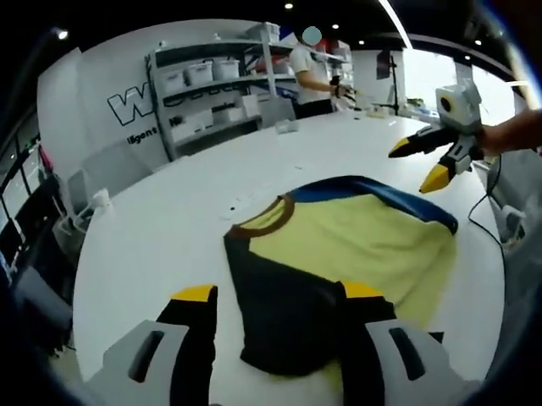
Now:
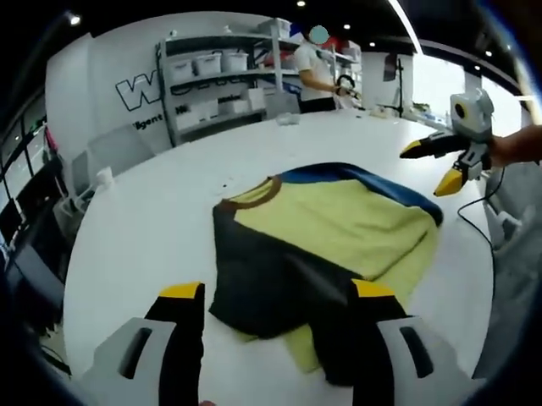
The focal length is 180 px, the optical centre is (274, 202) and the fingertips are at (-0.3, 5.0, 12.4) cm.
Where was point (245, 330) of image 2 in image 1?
[275, 371]
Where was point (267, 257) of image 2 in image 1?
[291, 292]
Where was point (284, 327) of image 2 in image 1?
[316, 365]
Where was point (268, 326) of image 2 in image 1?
[296, 364]
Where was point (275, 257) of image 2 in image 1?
[299, 291]
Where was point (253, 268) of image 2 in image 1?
[278, 306]
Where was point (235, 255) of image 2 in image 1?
[255, 291]
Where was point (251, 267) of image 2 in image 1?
[275, 305]
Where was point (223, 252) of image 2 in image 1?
[243, 288]
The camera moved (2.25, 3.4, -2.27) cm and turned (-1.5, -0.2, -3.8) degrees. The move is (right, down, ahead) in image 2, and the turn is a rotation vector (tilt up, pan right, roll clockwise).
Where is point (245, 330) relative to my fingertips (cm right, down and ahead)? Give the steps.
Match in image 1: (275, 371)
Lens distortion: too large to triangulate
Depth ≈ 14.0 cm
Right of the camera ≈ -2.8 cm
Down from the camera ≈ 12.3 cm
Offset = (right, down, depth) - fingertips = (-2.8, 12.3, 14.0) - (-0.3, 5.0, 12.4) = (-2.5, 7.3, 1.6) cm
Is that point where the fingertips would close? no
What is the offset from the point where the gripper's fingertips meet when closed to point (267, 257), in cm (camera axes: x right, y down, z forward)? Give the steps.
Match in image 1: (291, 292)
Lens distortion: too large to triangulate
Depth ≈ 22.2 cm
Right of the camera ≈ -0.9 cm
Down from the camera ≈ 7.0 cm
Offset = (right, down, depth) - fingertips = (-0.9, 7.0, 22.2) - (-0.3, 5.0, 12.4) = (-0.6, 2.0, 9.8) cm
Is that point where the fingertips would close? no
